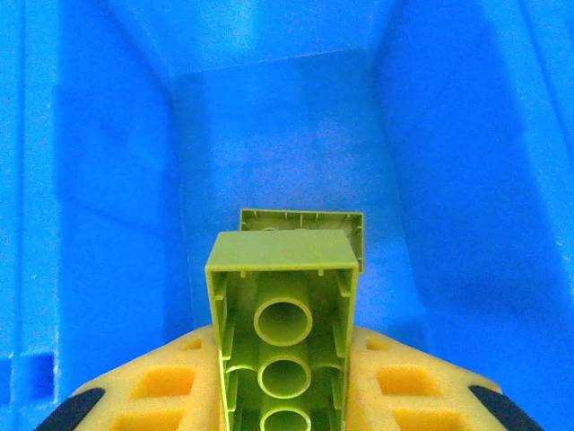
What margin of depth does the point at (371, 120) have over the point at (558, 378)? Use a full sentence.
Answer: Relative to the camera, the point at (371, 120) is deeper than the point at (558, 378) by 0.116 metres.
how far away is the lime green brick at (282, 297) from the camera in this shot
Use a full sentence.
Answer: Looking through the camera, the lime green brick at (282, 297) is about 0.076 metres away.
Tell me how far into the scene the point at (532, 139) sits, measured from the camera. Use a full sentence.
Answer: In camera coordinates, the point at (532, 139) has a depth of 0.099 metres.
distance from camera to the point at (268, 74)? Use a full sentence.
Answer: The distance between the lens and the point at (268, 74) is 0.222 metres.
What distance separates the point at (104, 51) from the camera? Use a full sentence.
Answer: By my estimate, the point at (104, 51) is 0.142 metres from the camera.
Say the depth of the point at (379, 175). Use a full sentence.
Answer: The distance from the camera to the point at (379, 175) is 0.208 metres.
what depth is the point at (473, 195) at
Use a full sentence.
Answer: The point at (473, 195) lies at roughly 0.130 metres from the camera.
